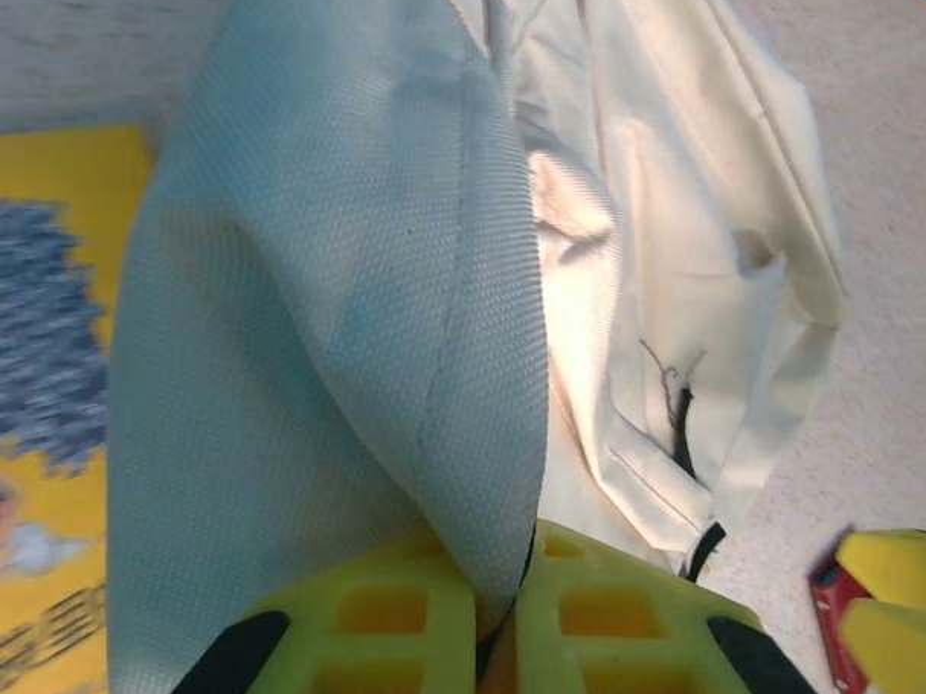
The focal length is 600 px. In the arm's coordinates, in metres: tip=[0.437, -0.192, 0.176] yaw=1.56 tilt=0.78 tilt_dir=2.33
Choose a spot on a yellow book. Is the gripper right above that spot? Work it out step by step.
Yellow book: pixel (54, 424)
Going straight down, the gripper lands at: (261, 438)
Gap right in the image ≈ -0.062 m
Gap up in the image ≈ 0.009 m
Image right, in the arm's axes = (cos(yaw), sin(yaw)) = (cos(1.56), sin(1.56)) = (0.011, 1.000)
Image up, in the arm's axes = (-sin(yaw), cos(yaw)) = (-1.000, 0.011)
Move = gap right × image right + gap up × image up = -0.062 × (0.011, 1.000) + 0.009 × (-1.000, 0.011) = (-0.010, -0.062) m
New position = tip + move = (0.437, -0.192) + (-0.010, -0.062) = (0.427, -0.254) m
Length of the move = √((-0.010)² + (-0.062)²) = 0.063 m
Lined up (within 0.02 m)? 0.063 ≥ 0.02, so no
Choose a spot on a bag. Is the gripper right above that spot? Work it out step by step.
Bag: pixel (336, 348)
Going straight down, the gripper lands at: (261, 438)
Gap right in the image ≈ -0.028 m, after correcting for the viewing angle (in raw pixels, the point is right of the landing spot)
Gap up in the image ≈ 0.032 m
Image right, in the arm's axes = (cos(yaw), sin(yaw)) = (cos(1.56), sin(1.56)) = (0.011, 1.000)
Image up, in the arm's axes = (-sin(yaw), cos(yaw)) = (-1.000, 0.011)
Move = gap right × image right + gap up × image up = -0.028 × (0.011, 1.000) + 0.032 × (-1.000, 0.011) = (-0.032, -0.028) m
New position = tip + move = (0.437, -0.192) + (-0.032, -0.028) = (0.405, -0.220) m
Length of the move = √((-0.032)² + (-0.028)²) = 0.043 m
Lined up (within 0.02 m)? 0.043 ≥ 0.02, so no
